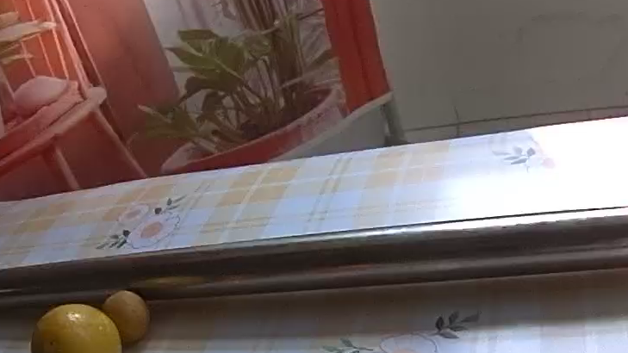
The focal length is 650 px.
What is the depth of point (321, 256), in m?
0.31
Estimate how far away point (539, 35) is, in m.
1.24
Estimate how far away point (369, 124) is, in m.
1.20
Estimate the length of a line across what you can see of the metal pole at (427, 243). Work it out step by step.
True span ≈ 2.6 cm
Opposite edges: (426, 223), (431, 280)
Span in the image = √((431 − 426)² + (280 − 223)²) = 57 px
